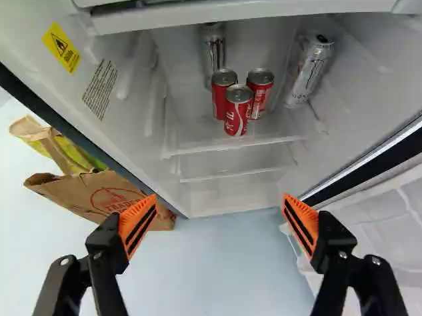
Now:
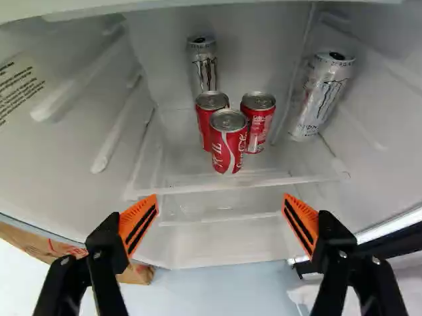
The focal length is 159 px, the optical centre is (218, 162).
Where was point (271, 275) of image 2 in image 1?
[268, 218]
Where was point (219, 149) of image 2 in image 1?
[232, 116]
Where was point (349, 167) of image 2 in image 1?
[327, 127]
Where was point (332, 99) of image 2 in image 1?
[317, 74]
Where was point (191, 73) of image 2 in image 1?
[202, 51]
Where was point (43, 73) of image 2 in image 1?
[116, 64]
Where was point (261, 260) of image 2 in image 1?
[260, 208]
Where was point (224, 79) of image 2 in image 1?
[229, 55]
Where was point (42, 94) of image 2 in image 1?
[118, 80]
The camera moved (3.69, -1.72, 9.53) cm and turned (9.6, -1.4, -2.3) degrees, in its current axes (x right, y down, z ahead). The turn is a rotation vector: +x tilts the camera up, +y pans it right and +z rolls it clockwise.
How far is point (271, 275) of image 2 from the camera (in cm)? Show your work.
In image 1: (268, 218)
Lens distortion: small
Corrected for the turn = (268, 218) rotated by (-9.6, 1.4, 2.3) degrees = (273, 253)
Shift in y = 253 - 275 = -22 px
Pixels from centre = 253 - 162 = 91 px
Depth = (focal length * move down - pixels from centre * move ahead) / shift = (159 * (-1.72) - 91 * 9.53) / (-22) = (-273.48 - 867.23) / (-22) = -1140.71 / (-22) = 51.9 cm
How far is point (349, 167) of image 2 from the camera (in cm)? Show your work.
In image 1: (327, 127)
Lens distortion: small
Corrected for the turn = (327, 127) rotated by (-9.6, 1.4, 2.3) degrees = (331, 158)
Shift in x = 331 - 349 = -18 px
Pixels from centre = 331 - 218 = 113 px
Depth = (focal length * move right - pixels from centre * move ahead) / shift = (159 * 3.69 - 113 * 9.53) / (-18) = (586.71 - 1076.89) / (-18) = -490.18 / (-18) = 27.2 cm
